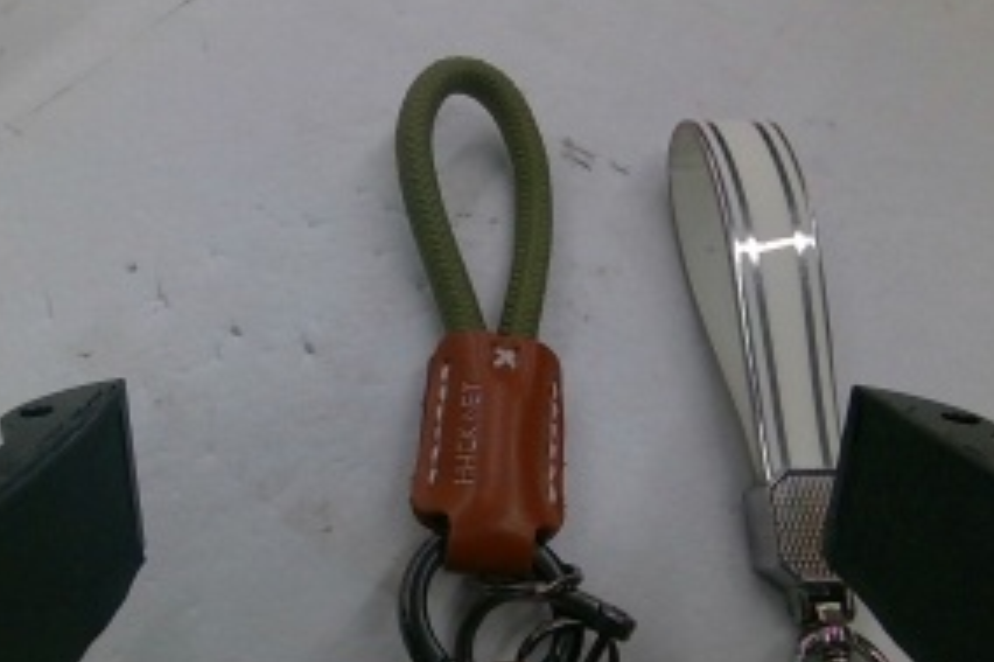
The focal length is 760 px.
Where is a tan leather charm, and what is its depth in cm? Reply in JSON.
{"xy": [491, 460], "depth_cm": 11.7}
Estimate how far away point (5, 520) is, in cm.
6.6
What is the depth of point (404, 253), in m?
0.150
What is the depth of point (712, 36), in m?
0.183
